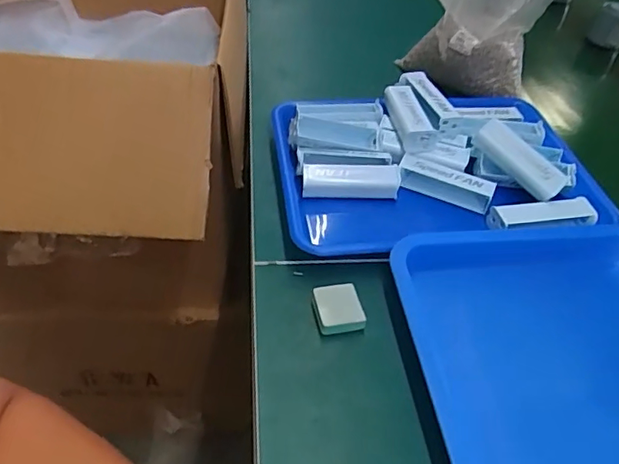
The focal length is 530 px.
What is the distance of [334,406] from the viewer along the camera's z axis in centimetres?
39.4

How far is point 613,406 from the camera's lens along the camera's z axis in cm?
50.7

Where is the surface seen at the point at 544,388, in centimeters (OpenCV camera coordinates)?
(22.5, 15.0, 50.9)

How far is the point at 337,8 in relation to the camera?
4.509 ft

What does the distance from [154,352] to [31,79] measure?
50.5 cm

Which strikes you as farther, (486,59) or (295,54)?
(295,54)

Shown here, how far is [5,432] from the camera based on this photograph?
0.999ft

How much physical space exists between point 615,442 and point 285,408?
0.327 m

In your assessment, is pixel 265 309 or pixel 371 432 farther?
pixel 265 309

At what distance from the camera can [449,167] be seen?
57.3 centimetres

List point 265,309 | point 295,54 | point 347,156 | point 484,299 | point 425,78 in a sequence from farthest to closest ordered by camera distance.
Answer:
point 295,54 > point 425,78 > point 347,156 > point 484,299 > point 265,309

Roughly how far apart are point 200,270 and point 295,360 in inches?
16.94

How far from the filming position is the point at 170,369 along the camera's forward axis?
3.030 feet

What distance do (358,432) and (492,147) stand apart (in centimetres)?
32.9

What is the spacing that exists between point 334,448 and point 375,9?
1187mm

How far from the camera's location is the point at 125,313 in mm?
812

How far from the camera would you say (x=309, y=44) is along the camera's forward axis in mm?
1388

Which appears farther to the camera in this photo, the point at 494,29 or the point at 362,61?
the point at 362,61

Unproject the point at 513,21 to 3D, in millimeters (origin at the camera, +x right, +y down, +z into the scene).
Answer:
(258, -266, 670)

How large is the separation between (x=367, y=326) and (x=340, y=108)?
29.6cm

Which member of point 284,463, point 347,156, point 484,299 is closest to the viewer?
point 284,463

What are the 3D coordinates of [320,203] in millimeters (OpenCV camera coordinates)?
(11, -30, 561)

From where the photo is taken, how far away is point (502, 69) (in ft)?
2.250
